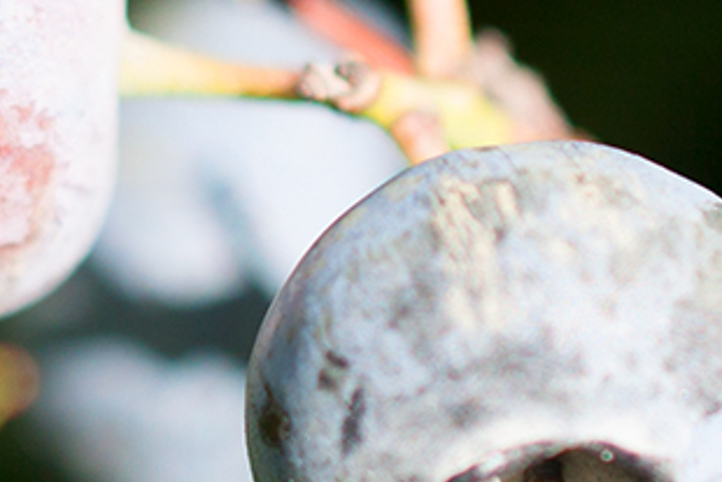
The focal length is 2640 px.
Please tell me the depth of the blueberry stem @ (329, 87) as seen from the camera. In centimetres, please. Depth: 6.6 centimetres.
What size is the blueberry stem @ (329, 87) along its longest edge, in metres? I make the blueberry stem @ (329, 87) about 0.010 metres.
